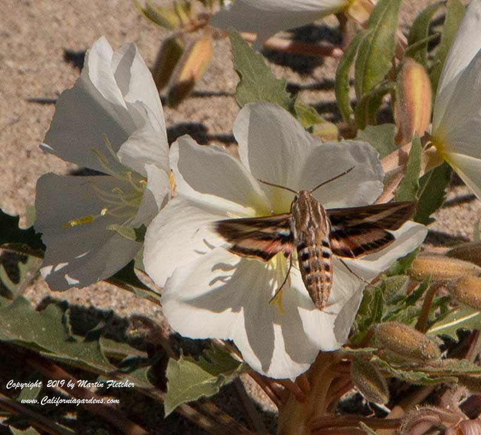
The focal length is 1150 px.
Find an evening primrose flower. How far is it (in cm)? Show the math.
Position in the image: (254, 283)
Edges: (245, 360), (285, 112)
Size in pixels = sqrt((285 - 245)^2 + (360 - 112)^2) = 251 px
Real size ≈ 7.9 cm
Depth = focal length * real size / size in pixels = 1150 * 7.9 / 251 = 36.2 cm
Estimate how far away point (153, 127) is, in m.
0.354
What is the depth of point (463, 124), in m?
0.387
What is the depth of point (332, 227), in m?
0.352
